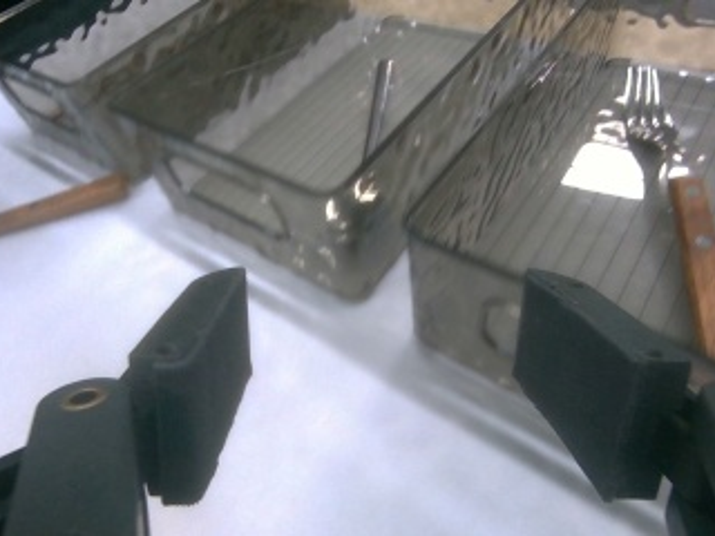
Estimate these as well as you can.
The distance from the camera to point (86, 135) exceeds that to point (48, 499) by 26.0cm.
The depth of point (258, 427) is 20.9cm.
The wooden-handled fork seen at (707, 262) sits 20.7cm from the camera.
The distance from the camera to point (474, 144) comes out to 18.9cm.
The z-distance from the camera to point (126, 463) is 5.2cm.
Relative to the camera, point (700, 496) sits at a depth of 6.4cm.
